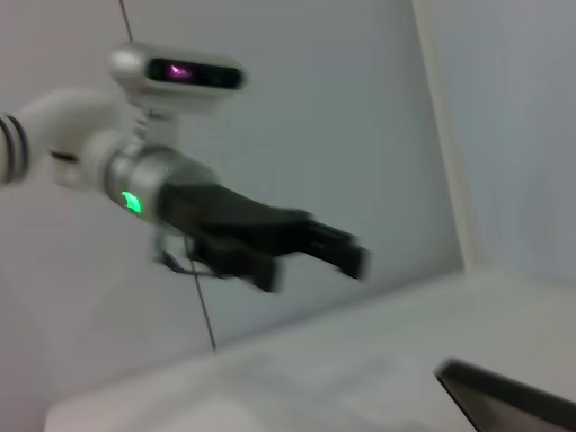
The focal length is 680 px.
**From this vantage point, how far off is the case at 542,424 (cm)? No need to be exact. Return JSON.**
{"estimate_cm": 37}

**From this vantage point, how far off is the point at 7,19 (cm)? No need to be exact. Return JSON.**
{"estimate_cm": 76}

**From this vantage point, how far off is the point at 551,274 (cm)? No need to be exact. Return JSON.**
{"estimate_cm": 86}

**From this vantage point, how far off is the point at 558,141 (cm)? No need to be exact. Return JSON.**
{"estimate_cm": 77}

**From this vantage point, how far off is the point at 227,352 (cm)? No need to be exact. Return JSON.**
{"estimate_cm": 86}

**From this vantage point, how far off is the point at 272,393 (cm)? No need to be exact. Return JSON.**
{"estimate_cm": 70}

